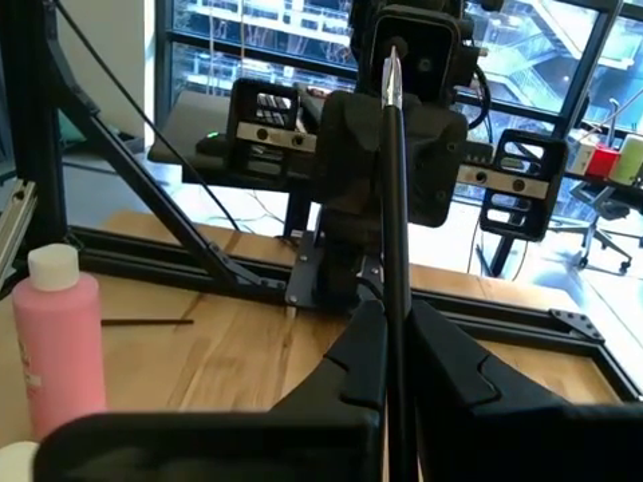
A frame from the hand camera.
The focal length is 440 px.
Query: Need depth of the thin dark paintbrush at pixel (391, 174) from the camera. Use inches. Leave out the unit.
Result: 4.4
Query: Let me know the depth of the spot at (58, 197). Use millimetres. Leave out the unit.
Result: 532
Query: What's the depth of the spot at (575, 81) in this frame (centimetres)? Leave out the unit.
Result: 318.7
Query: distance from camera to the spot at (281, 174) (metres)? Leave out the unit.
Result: 0.266
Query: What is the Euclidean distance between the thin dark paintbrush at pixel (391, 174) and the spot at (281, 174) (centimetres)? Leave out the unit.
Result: 16.2
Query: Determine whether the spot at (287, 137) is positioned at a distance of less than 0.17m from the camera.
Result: no
